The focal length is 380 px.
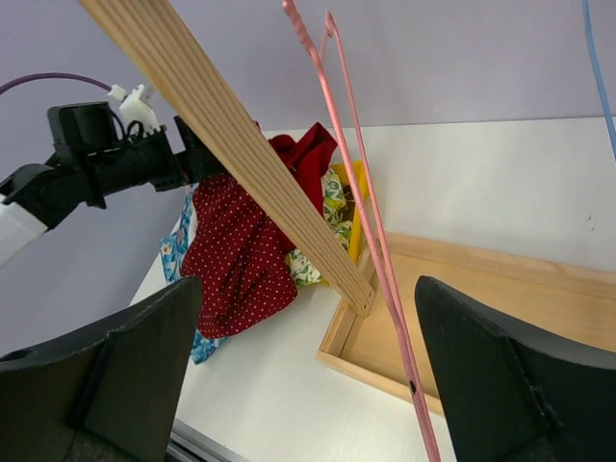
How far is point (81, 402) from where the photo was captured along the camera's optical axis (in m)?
0.072

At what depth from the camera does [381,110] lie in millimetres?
801

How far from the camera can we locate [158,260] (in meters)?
0.940

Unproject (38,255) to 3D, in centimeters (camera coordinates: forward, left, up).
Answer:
(77.5, 56.8, -4.2)

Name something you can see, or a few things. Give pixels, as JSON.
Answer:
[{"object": "hanger", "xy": [380, 279]}]

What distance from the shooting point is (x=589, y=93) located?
1.969ft

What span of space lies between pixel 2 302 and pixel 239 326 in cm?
50.2

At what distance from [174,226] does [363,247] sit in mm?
614

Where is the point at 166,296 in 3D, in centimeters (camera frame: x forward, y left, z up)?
(11.6, 4.5, -1.9)

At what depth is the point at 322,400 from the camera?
584 mm

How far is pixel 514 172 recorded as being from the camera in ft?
2.113

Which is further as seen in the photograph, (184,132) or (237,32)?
(237,32)

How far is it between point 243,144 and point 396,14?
0.430 meters

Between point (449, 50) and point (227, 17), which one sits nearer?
point (449, 50)

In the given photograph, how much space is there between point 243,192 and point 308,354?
0.950 ft

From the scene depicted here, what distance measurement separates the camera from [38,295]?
782 mm

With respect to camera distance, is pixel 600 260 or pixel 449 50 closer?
pixel 600 260

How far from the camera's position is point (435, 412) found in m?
0.479
